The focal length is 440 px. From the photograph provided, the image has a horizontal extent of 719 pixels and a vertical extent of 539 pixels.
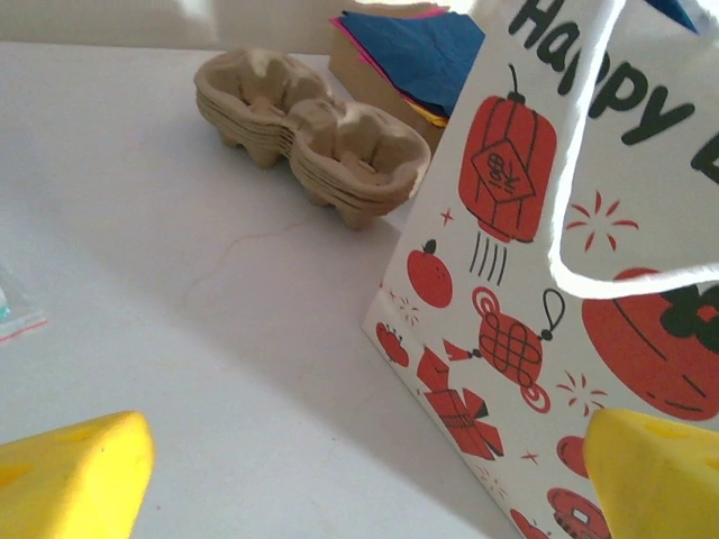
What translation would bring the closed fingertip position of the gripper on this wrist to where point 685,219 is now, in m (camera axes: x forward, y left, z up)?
(0.036, -0.095, 0.050)

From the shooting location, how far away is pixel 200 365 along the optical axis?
11.65 inches

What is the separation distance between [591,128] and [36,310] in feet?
1.10

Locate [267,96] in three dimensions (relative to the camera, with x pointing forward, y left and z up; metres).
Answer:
(0.434, 0.091, 0.170)

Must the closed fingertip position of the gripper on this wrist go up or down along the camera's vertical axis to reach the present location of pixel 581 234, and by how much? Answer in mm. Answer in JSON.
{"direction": "up", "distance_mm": 47}

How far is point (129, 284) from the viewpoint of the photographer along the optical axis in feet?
1.05

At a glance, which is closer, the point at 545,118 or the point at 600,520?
the point at 545,118

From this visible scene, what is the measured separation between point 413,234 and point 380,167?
0.19 meters

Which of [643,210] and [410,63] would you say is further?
[410,63]

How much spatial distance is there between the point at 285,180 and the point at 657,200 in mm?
336

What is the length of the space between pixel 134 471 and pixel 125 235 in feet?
0.98

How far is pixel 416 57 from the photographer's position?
483 millimetres

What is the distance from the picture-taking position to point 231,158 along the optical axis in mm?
421

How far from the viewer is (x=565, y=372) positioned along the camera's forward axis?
0.19m

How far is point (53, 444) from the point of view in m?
0.08

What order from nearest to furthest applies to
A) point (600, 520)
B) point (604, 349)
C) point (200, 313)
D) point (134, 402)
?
point (604, 349)
point (600, 520)
point (134, 402)
point (200, 313)

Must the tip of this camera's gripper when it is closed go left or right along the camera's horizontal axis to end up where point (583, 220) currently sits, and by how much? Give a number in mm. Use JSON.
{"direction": "right", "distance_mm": 78}

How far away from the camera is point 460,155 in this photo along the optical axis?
0.20m

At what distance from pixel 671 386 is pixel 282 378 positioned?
0.736 ft

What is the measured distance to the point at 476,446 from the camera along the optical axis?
265mm

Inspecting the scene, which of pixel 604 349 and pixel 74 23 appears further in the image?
pixel 74 23

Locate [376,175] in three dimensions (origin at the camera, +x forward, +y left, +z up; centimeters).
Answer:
(41.0, -1.6, 8.6)

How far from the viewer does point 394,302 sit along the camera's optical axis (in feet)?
0.95

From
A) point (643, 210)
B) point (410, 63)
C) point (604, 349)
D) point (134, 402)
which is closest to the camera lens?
point (643, 210)

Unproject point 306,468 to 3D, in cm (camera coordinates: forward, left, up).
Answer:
(27.3, 3.4, -12.4)

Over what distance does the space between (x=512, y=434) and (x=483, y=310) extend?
71mm

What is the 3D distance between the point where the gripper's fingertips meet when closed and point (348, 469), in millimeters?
207
